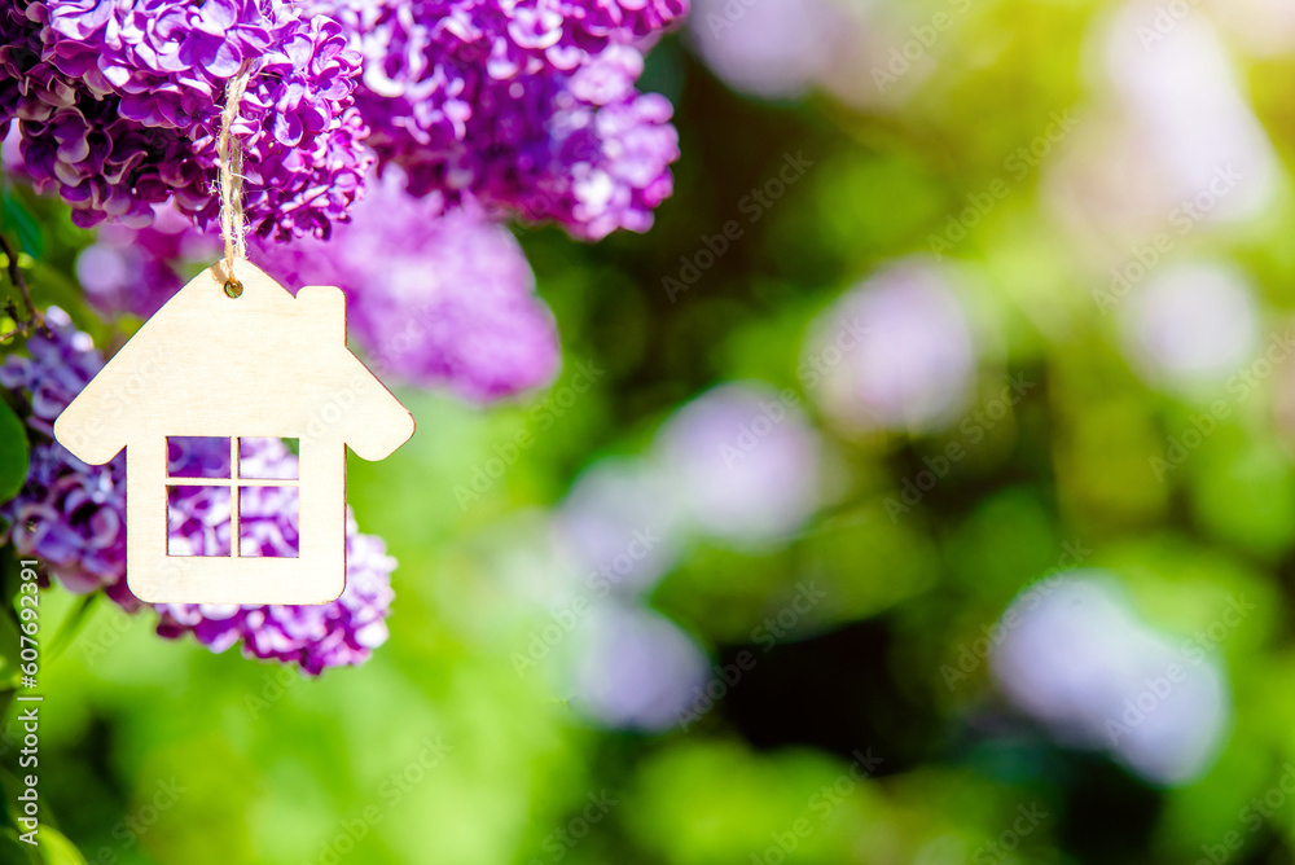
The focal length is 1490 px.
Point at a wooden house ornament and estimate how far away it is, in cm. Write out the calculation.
Pixel: (236, 402)
Endpoints: (213, 601), (259, 269)
Apparent size = √((259 - 213)² + (601 - 269)²) = 335 px
Actual size ≈ 5.9 cm
Distance from the camera = focal length × actual size / apparent size = 1490 × 5.9 / 335 = 26.2 cm
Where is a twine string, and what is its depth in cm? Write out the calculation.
Pixel: (232, 179)
Endpoints: (232, 295), (245, 60)
Apparent size = √((245 - 232)² + (295 - 60)²) = 235 px
Actual size ≈ 4.0 cm
Distance from the camera = focal length × actual size / apparent size = 1490 × 4.0 / 235 = 25.4 cm
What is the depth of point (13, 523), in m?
0.29
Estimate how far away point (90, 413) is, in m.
0.26
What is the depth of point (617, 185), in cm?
32.8
